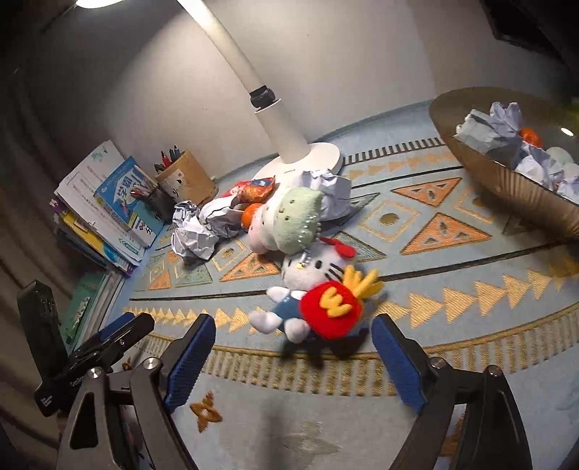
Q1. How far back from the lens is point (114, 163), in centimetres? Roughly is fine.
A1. 41cm

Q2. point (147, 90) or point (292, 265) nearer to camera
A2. point (292, 265)

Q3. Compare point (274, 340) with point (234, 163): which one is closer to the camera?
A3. point (274, 340)

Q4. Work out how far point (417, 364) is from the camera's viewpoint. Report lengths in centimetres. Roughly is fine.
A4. 7cm

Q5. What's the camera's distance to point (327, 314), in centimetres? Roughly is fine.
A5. 13cm

